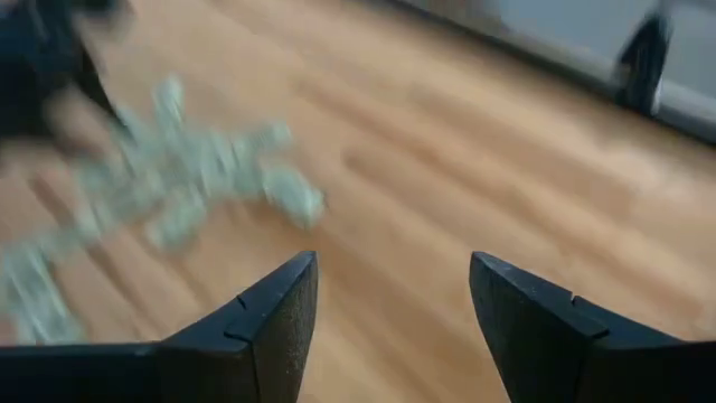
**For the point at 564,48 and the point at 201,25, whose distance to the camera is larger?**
point at 201,25

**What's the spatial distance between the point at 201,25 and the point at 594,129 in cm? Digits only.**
46.5

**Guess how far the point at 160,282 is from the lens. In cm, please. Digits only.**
34.1

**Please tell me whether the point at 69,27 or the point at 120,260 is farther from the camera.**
point at 120,260

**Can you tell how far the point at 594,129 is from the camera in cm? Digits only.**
32.9

